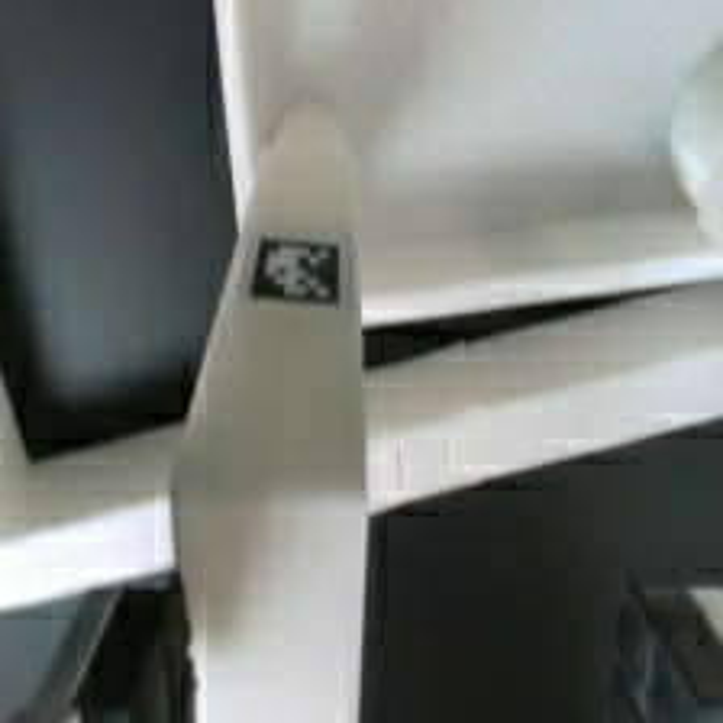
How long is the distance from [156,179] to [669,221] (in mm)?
210

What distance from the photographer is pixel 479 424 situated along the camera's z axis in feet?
0.691

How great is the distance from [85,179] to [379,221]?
0.115 metres

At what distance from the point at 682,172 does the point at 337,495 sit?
0.194 metres

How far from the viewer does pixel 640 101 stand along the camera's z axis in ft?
0.673

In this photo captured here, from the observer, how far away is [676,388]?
211 mm

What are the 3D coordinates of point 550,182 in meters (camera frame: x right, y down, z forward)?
(0.076, -0.040, 0.212)

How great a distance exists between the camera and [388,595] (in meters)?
0.273

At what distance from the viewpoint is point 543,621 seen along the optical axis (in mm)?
288

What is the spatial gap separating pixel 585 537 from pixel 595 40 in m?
0.147

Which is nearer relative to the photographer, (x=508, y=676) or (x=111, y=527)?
(x=111, y=527)

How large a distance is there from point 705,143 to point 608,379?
2.49 inches

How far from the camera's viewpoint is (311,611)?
0.276 ft

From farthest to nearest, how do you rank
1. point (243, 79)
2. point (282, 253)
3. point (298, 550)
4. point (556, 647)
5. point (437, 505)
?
1. point (556, 647)
2. point (437, 505)
3. point (243, 79)
4. point (282, 253)
5. point (298, 550)

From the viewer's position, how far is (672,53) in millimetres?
200

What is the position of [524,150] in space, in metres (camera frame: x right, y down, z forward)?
(0.064, -0.047, 0.207)

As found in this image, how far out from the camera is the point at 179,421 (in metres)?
0.232

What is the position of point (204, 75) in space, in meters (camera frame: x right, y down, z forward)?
(-0.061, -0.059, 0.191)

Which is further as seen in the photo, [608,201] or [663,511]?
[663,511]

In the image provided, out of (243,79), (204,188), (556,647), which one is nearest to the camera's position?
(243,79)

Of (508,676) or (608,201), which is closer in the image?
(608,201)

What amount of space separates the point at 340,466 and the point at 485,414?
0.139 metres

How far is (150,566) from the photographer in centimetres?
21.4
